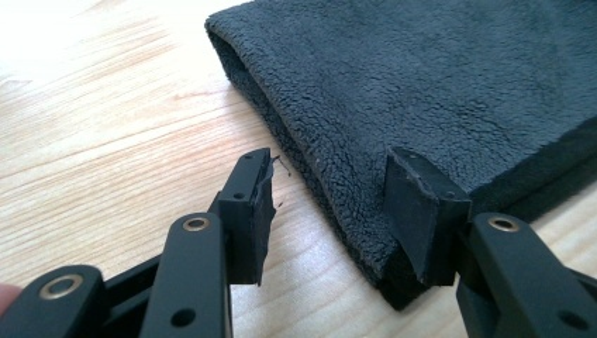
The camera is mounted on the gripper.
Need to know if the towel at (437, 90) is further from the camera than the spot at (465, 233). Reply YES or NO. YES
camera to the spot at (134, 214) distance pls about 12.0 cm
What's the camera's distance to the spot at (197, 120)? about 14.4 cm
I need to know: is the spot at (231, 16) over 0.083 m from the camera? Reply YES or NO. YES
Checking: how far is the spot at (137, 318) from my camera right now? about 6.2 cm
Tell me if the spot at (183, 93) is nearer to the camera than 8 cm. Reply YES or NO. NO
